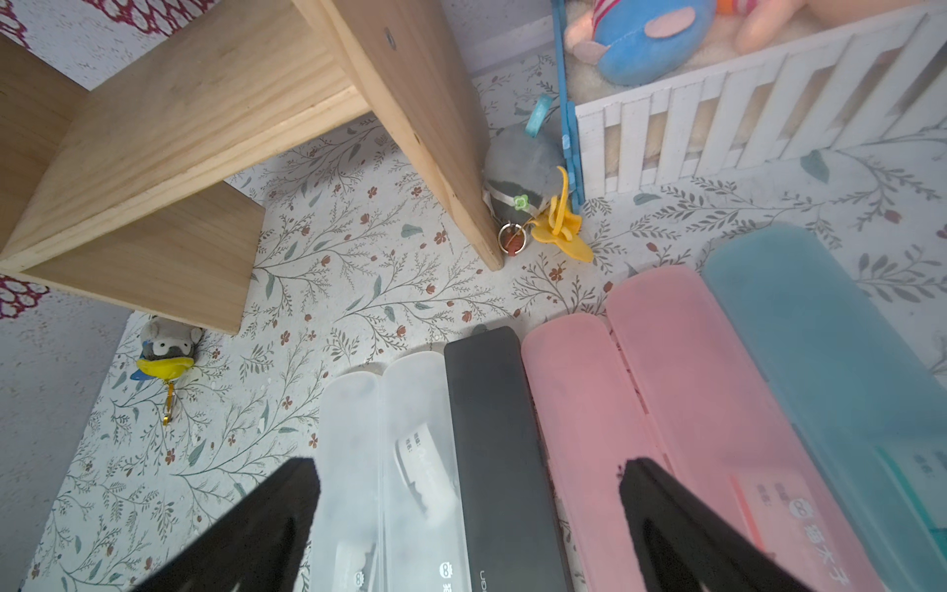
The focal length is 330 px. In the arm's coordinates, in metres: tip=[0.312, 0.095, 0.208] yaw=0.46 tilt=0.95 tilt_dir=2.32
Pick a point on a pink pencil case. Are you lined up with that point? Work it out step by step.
Pink pencil case: at (705, 418)
Spot straight below the gripper: (561, 464)
Gap right in the image ≈ 0.104 m
Gap up in the image ≈ 0.030 m
Image right, in the arm's axes = (cos(yaw), sin(yaw)) = (cos(0.46), sin(0.46)) = (0.896, 0.444)
Image up, in the arm's axes = (-sin(yaw), cos(yaw)) = (-0.444, 0.896)
Move = gap right × image right + gap up × image up = 0.104 × (0.896, 0.444) + 0.030 × (-0.444, 0.896) = (0.080, 0.073) m
New position = tip + move = (0.312, 0.095) + (0.080, 0.073) = (0.392, 0.168) m
Length of the move = √(0.080² + 0.073²) = 0.108 m
Lined up (within 0.02 m)? 0.108 ≥ 0.02, so no
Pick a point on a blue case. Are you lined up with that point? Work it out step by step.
Blue case: at (823, 344)
Spot straight below the gripper: (561, 464)
Gap right in the image ≈ 0.184 m
Gap up in the image ≈ 0.073 m
Image right, in the arm's axes = (cos(yaw), sin(yaw)) = (cos(0.46), sin(0.46)) = (0.896, 0.444)
Image up, in the arm's axes = (-sin(yaw), cos(yaw)) = (-0.444, 0.896)
Move = gap right × image right + gap up × image up = 0.184 × (0.896, 0.444) + 0.073 × (-0.444, 0.896) = (0.132, 0.147) m
New position = tip + move = (0.312, 0.095) + (0.132, 0.147) = (0.444, 0.242) m
Length of the move = √(0.132² + 0.147²) = 0.198 m
Lined up (within 0.02 m)? 0.198 ≥ 0.02, so no
